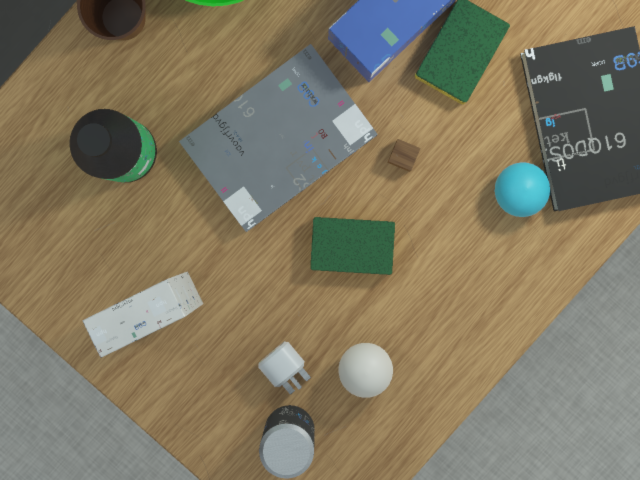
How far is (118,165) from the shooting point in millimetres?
1227

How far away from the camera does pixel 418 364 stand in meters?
1.38

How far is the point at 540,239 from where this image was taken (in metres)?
1.38

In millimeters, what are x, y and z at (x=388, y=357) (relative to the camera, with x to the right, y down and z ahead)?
(71, 122, 1342)

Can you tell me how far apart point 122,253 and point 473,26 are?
0.44 metres

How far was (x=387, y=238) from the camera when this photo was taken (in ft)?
4.43

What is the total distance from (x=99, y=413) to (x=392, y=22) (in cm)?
122.7

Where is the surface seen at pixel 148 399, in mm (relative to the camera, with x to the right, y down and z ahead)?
(-183, 170, 1379)

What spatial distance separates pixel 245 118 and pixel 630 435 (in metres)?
1.24

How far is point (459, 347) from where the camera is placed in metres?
1.38

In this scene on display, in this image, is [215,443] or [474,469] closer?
[215,443]

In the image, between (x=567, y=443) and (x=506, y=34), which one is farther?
(x=567, y=443)

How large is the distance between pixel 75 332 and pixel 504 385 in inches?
43.52

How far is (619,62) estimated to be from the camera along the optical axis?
1.34 metres

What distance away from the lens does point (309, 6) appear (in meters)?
1.37

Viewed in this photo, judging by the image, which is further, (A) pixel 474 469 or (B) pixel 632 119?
(A) pixel 474 469

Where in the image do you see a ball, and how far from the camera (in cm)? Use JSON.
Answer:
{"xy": [522, 189], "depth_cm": 131.8}

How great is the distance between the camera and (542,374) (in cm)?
230.0
